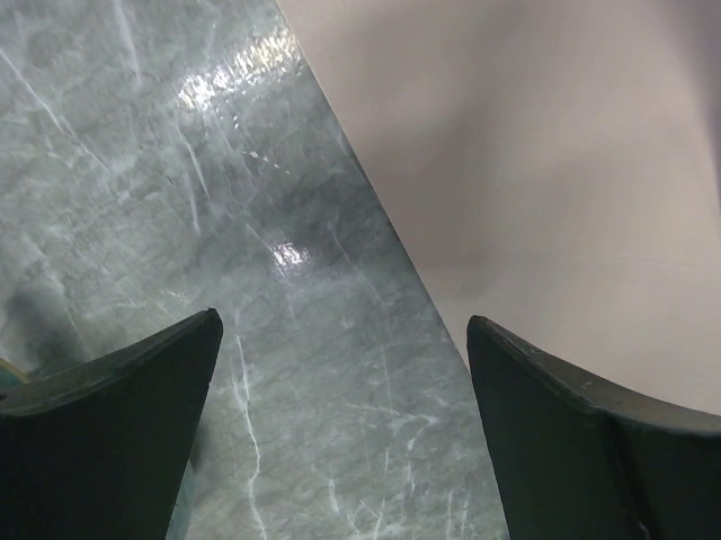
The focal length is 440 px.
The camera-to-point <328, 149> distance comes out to one hundred sixty-one millimetres.
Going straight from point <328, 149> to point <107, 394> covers one hundred nine millimetres.
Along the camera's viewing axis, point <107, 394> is eighty-five millimetres out.
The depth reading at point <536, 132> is one hundred fifty-eight millimetres.
